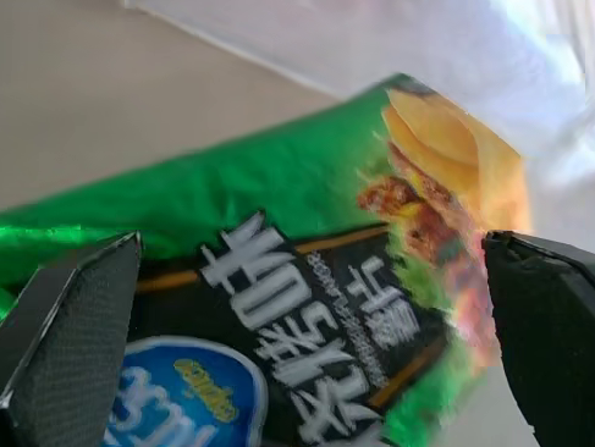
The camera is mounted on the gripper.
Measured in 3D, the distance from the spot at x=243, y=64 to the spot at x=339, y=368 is eight inches.
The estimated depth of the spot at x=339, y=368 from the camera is four inches.
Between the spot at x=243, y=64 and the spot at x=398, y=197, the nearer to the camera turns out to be the spot at x=398, y=197.
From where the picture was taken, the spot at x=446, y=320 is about five inches away.
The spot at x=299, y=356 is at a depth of four inches.
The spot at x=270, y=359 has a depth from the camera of four inches.
